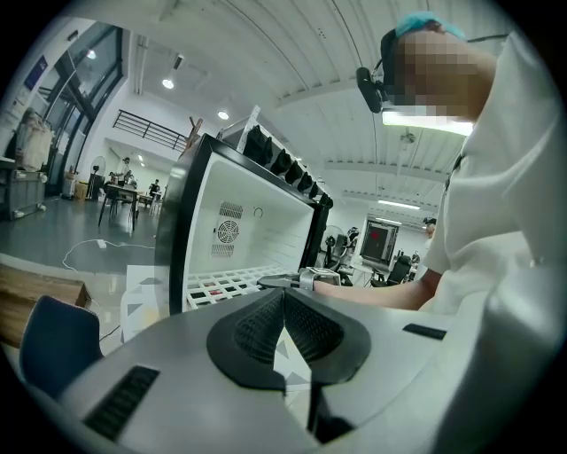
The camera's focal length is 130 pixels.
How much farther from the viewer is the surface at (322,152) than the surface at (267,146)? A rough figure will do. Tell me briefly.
Just about 1.7 metres.
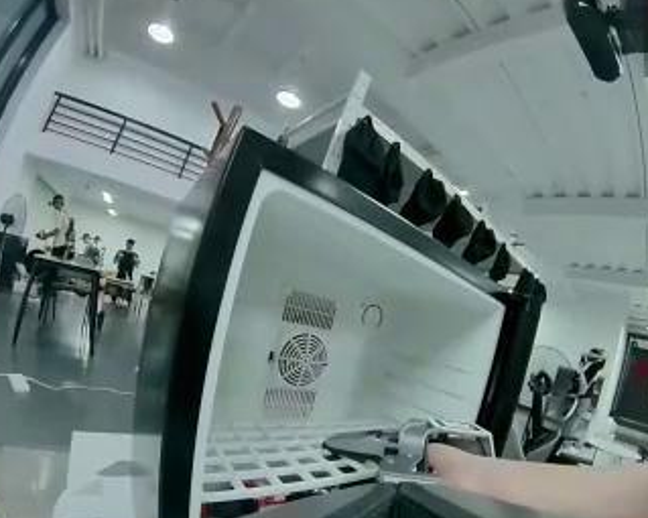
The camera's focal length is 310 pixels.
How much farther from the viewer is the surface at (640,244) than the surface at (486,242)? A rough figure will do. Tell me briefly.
Just about 0.8 metres.
